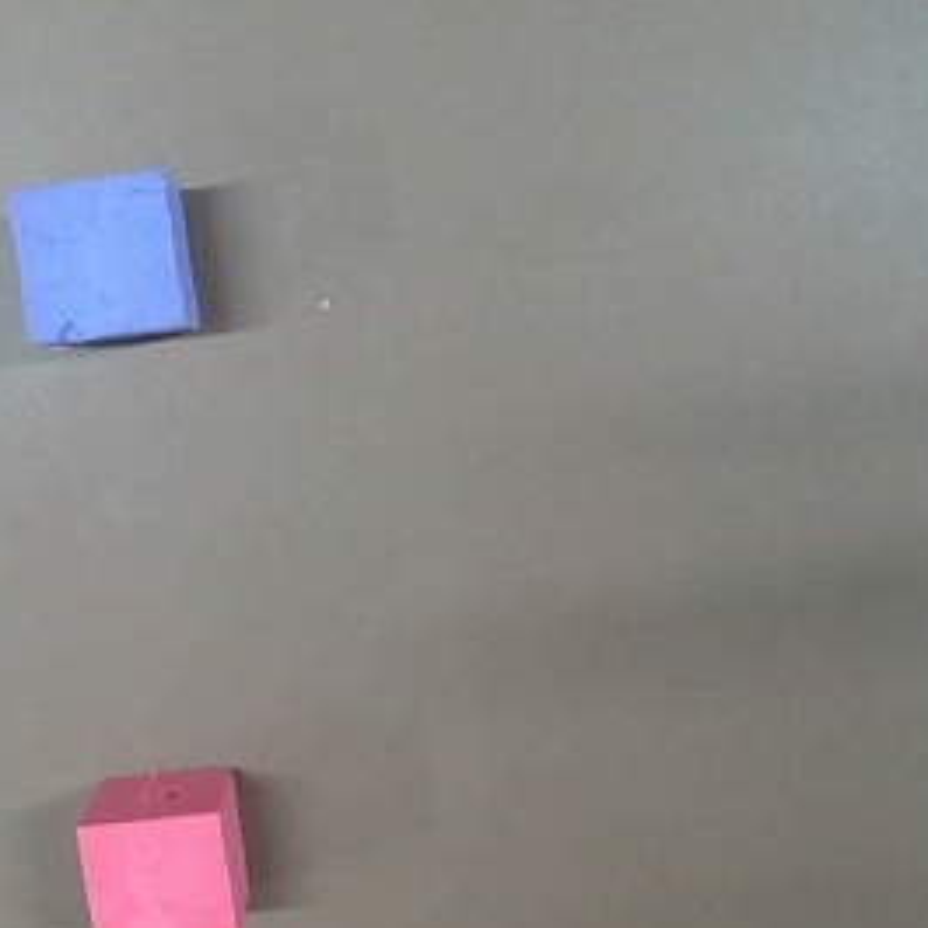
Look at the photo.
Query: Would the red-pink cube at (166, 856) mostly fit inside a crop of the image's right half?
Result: no
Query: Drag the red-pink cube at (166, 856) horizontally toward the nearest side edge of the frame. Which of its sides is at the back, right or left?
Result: right
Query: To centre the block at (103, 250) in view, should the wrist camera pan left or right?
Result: left
